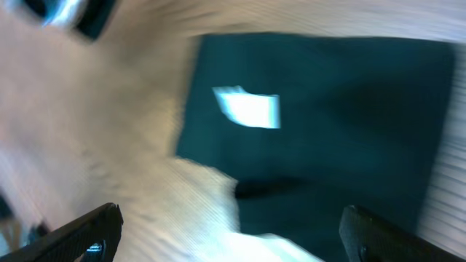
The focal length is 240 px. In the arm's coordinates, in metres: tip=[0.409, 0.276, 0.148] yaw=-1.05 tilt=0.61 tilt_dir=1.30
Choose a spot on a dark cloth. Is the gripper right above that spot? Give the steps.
Dark cloth: at (361, 86)
Where the gripper would land: (300, 164)
Error right in the picture ≈ 0.052 m
Error up in the picture ≈ 0.073 m
Picture right, in the arm's axes = (cos(yaw), sin(yaw)) = (cos(-1.05), sin(-1.05)) = (0.498, -0.867)
Picture up, in the arm's axes = (-sin(yaw), cos(yaw)) = (0.867, 0.498)
Move = error right · picture right + error up · picture up = 0.052 · (0.498, -0.867) + 0.073 · (0.867, 0.498) = (0.089, -0.009) m
Target = tip + move = (0.409, 0.276) + (0.089, -0.009) = (0.498, 0.267) m
Distance to move = √(0.089² + (-0.009)²) = 0.089 m
Lined up (within 0.02 m)? 0.089 ≥ 0.02, so no
